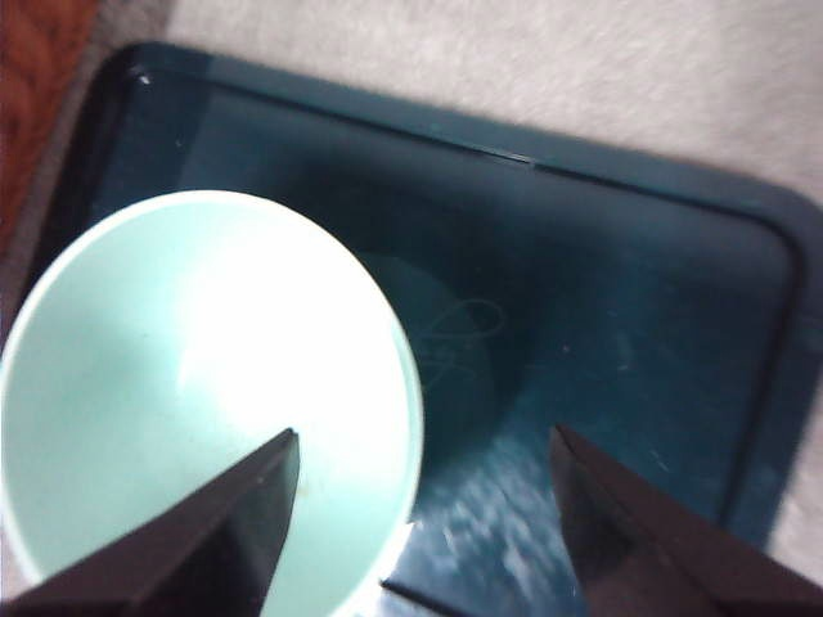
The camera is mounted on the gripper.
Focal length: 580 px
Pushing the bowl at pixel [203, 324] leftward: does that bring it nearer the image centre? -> no
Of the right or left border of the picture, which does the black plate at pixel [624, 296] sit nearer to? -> right
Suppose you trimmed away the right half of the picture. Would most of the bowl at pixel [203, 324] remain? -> yes
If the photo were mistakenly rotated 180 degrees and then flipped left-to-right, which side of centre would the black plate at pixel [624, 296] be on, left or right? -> right
